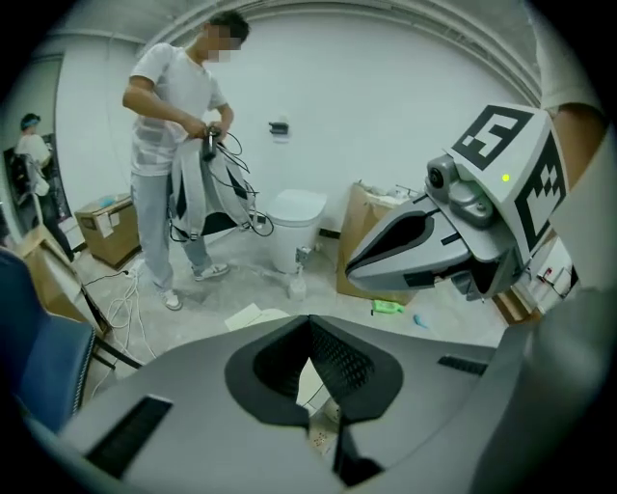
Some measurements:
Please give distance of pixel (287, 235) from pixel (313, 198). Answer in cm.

Approximately 55.0 cm.

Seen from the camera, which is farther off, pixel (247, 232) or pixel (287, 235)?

Pixel (247, 232).

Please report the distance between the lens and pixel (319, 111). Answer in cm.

Approximately 114.3 cm.

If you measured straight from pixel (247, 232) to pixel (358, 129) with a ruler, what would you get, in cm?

Approximately 160.2 cm.

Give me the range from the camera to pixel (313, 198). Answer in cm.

Approximately 127.5 cm.

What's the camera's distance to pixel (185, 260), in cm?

Approximately 105.5 cm.

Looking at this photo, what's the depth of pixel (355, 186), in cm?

Approximately 130.7 cm.

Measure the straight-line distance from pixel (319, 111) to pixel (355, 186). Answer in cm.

Approximately 84.3 cm.

